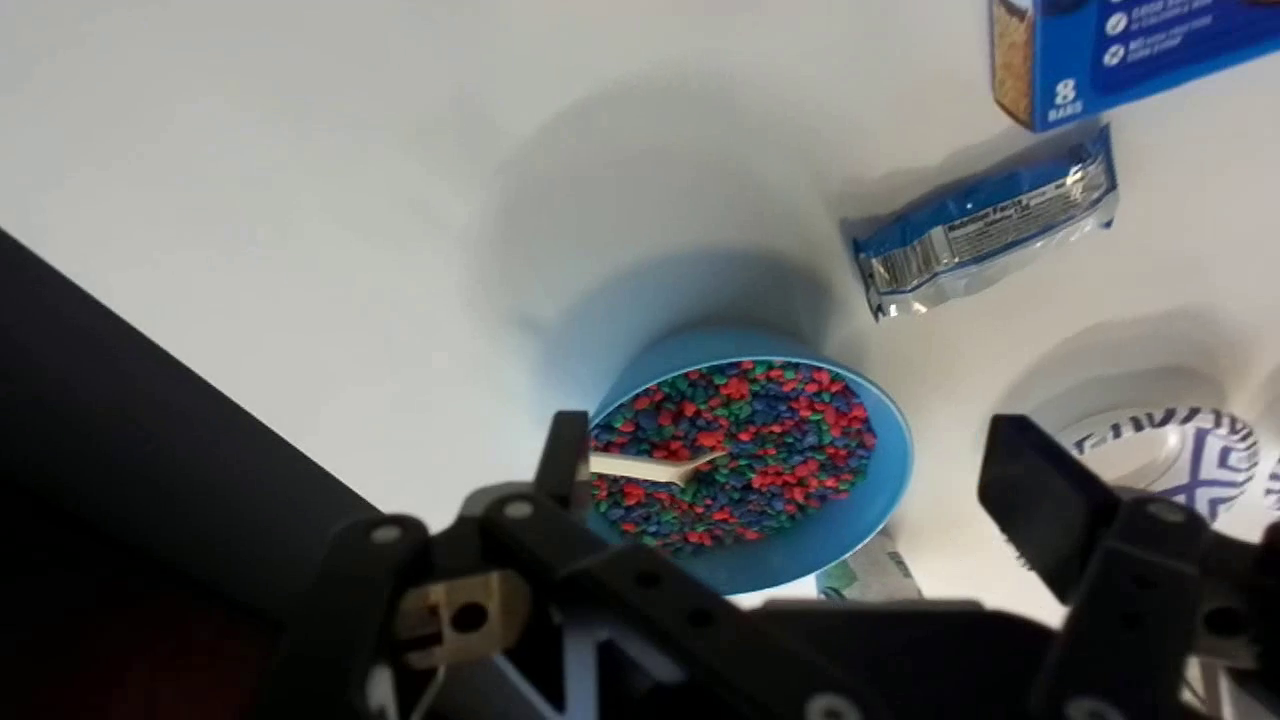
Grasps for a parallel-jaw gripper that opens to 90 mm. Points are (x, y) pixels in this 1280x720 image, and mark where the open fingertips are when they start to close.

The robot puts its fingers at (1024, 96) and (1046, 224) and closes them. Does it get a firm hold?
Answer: No

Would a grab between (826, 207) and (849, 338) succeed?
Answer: No

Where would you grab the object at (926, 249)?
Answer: [[1025, 272], [1026, 121]]

